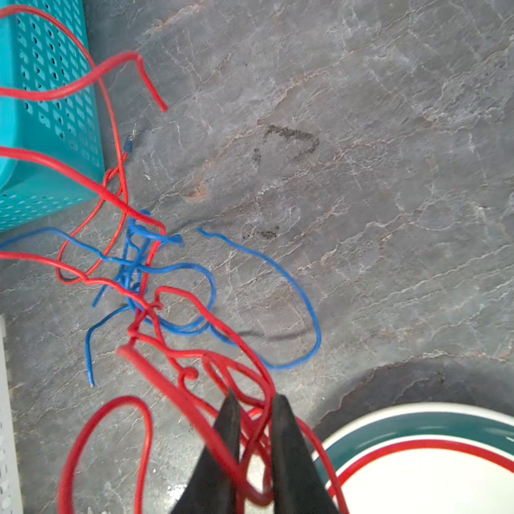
If the gripper wants to line up with the plate seen at (419,457), which way should it move laterally?
Right

Should the gripper be moved down or up in the picture so that it moves toward the plate seen at (419,457)?
Down

